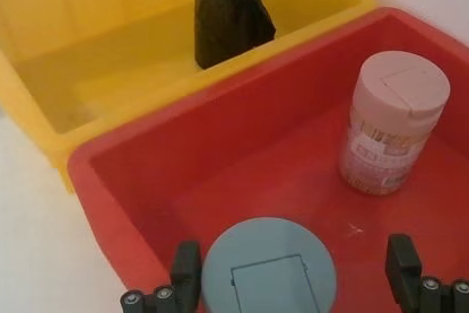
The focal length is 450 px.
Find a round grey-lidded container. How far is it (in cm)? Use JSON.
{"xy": [269, 281], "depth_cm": 15.9}
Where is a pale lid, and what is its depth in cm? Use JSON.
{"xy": [401, 83], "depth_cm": 23.9}
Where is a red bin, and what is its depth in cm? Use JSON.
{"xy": [105, 196], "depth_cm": 19.4}
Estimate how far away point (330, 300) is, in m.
0.16
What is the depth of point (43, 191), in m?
0.27
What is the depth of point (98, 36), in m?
0.37
